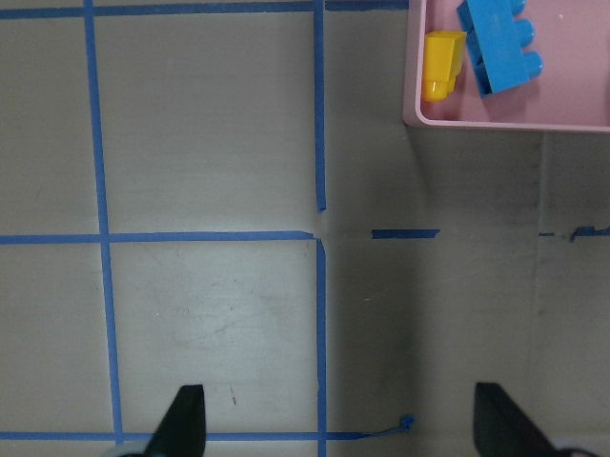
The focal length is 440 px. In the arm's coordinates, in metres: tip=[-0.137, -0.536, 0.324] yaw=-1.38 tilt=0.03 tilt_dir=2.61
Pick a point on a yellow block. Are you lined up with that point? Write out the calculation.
Yellow block: pixel (443, 47)
Going straight down, the gripper lands at: (324, 243)
Gap right in the picture ≈ 0.106 m
Gap up in the picture ≈ 0.189 m
Picture right, in the arm's axes = (cos(yaw), sin(yaw)) = (cos(-1.38), sin(-1.38)) = (0.190, -0.982)
Picture up, in the arm's axes = (-sin(yaw), cos(yaw)) = (0.982, 0.190)
Move = gap right × picture right + gap up × picture up = 0.106 × (0.190, -0.982) + 0.189 × (0.982, 0.190) = (0.206, -0.068) m
New position = tip + move = (-0.137, -0.536) + (0.206, -0.068) = (0.069, -0.604) m
Length of the move = √(0.206² + (-0.068)²) = 0.217 m
Lined up (within 0.02 m)? 0.217 ≥ 0.02, so no
